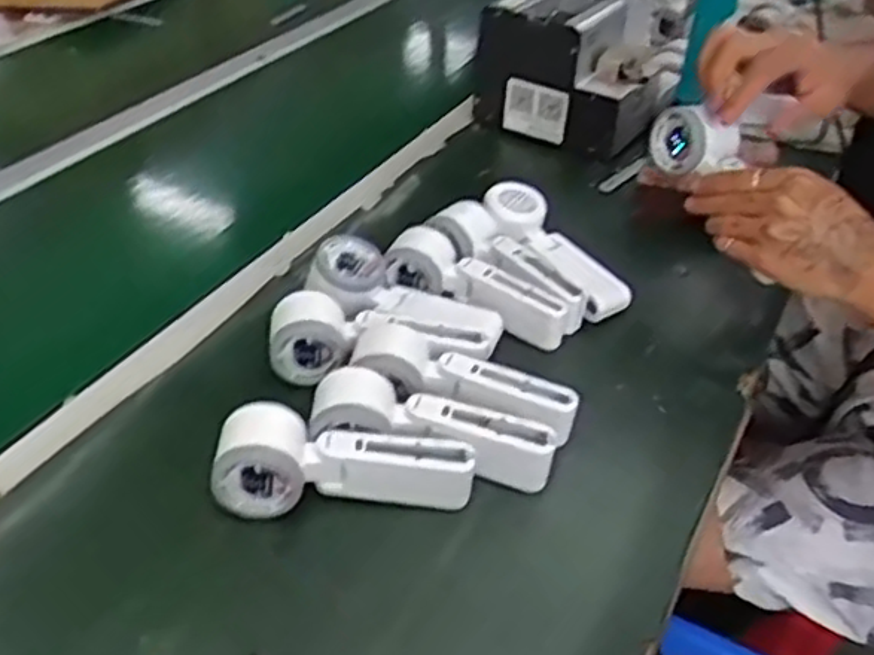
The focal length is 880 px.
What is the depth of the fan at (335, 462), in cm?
58.2
